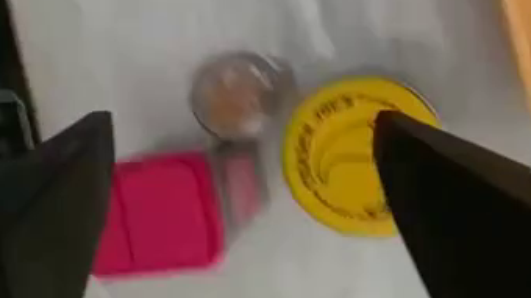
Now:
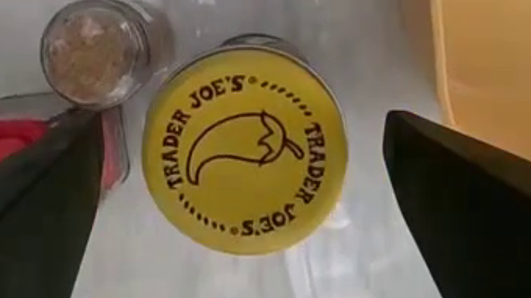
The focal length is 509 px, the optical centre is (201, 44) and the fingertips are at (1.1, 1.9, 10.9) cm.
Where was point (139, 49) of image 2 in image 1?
[268, 89]
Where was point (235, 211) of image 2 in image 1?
[358, 202]
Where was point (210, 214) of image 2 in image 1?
[339, 205]
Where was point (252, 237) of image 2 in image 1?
[374, 222]
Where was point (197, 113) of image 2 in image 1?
[320, 126]
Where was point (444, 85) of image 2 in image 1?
[529, 89]
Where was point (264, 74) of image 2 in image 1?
[370, 92]
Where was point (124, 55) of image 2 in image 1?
[257, 95]
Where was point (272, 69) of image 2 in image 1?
[376, 88]
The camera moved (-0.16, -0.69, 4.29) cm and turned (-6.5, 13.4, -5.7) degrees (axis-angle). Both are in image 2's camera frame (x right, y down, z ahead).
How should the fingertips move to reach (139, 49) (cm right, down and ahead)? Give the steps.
In image 1: (268, 89)
Lens distortion: small, but there's too little parallax to triangulate reliably
Depth by eye ≈ 18.0 cm
Right of the camera = (x - centre x) × depth / focal length = (139 - 201) × 18.0 / 509 = -2.2 cm
Down from the camera = (y - centre y) × depth / focal length = (49 - 44) × 18.0 / 509 = 0.2 cm
Offset = (right, down, depth) - fingertips = (-2.2, 0.2, 18.0) - (1.1, 1.9, 10.9) = (-3.3, -1.7, 7.1) cm
If I closed now, would that point be between the fingertips? no
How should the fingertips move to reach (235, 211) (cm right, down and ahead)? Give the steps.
In image 1: (358, 202)
Lens distortion: small
With the camera's turn undone = (358, 202) rotated by (6.5, -13.4, 5.7) degrees = (219, 144)
Disparity in y = 144 - 211 = -67 px
Pixels from centre = 144 - 44 = 100 px
Depth = (focal length × move down - pixels from centre × move ahead) / disparity = (509 × (-0.69) - 100 × 4.29) / (-67) = (-351.21 - 429) / (-67) = -780.21 / (-67) = 11.6 cm
Right of the camera = (x - centre x) × depth / focal length = (235 - 201) × 11.6 / 509 = 0.8 cm
Down from the camera = (y - centre y) × depth / focal length = (211 - 44) × 11.6 / 509 = 3.8 cm
Offset = (right, down, depth) - fingertips = (0.8, 3.8, 11.6) - (1.1, 1.9, 10.9) = (-0.3, 1.9, 0.7) cm
If I closed now, would that point be between the fingertips? no
